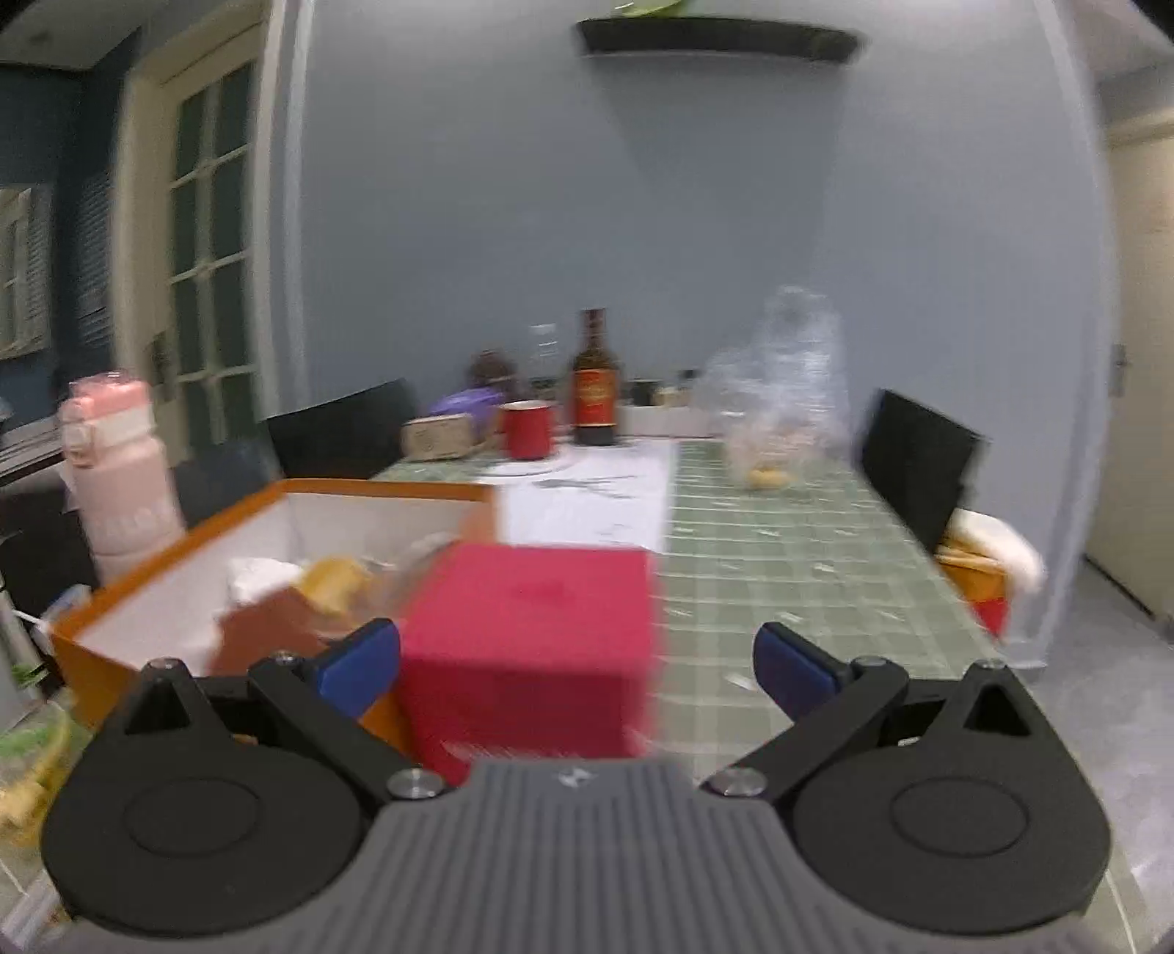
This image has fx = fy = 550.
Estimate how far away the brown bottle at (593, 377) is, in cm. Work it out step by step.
Real size ≈ 8.1 cm
Edges: (572, 377), (618, 377)
Size in the image = 618 − 572 = 46 px
Distance from the camera = focal length × real size ÷ size in the image = 550 × 8.1 ÷ 46 = 96.8 cm
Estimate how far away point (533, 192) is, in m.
1.02
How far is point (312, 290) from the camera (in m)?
1.17
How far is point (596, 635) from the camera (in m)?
0.23
